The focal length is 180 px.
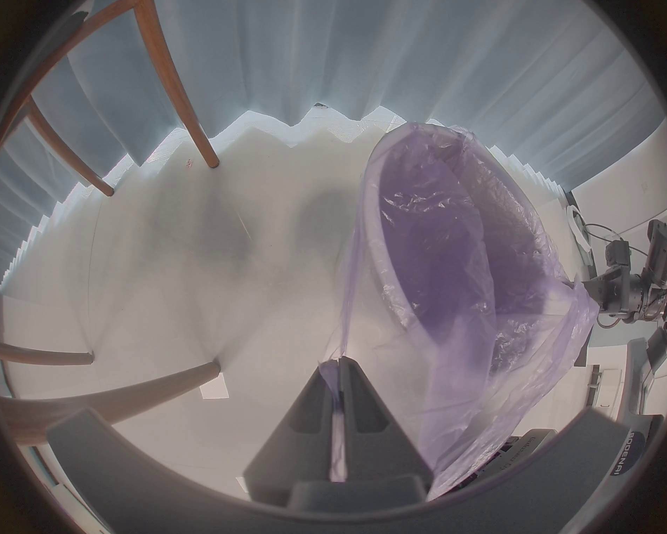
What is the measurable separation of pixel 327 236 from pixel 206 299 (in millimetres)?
258

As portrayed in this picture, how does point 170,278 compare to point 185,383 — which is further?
point 170,278

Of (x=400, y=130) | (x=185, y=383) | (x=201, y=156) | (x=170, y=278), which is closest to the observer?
(x=400, y=130)

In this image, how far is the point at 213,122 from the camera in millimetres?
300

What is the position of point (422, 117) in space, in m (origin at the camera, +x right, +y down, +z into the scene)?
(0.257, -0.431, 0.402)

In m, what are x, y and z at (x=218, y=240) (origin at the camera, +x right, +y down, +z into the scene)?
(-0.223, -0.051, 0.315)

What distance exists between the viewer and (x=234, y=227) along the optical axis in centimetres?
32.6

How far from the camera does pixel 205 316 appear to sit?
28.1 centimetres

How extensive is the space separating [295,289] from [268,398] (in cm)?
20.1

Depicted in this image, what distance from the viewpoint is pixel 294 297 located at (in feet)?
1.040

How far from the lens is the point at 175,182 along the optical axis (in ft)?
1.059

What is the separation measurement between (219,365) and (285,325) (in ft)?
0.469

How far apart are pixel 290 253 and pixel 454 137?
0.973 feet

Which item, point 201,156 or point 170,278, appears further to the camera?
point 201,156

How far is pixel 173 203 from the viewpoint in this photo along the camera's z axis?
1.025 ft

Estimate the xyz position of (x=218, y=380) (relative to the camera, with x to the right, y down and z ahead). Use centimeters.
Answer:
(-20.4, 20.1, 25.6)

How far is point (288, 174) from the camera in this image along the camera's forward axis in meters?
0.371

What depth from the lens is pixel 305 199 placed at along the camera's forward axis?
364 mm

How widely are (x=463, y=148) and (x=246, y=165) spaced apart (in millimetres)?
414

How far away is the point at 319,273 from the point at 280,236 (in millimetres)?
102

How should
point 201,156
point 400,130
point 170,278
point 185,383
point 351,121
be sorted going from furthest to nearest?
point 351,121
point 201,156
point 170,278
point 185,383
point 400,130

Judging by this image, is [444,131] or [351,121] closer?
[444,131]

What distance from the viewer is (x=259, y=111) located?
14.15 inches
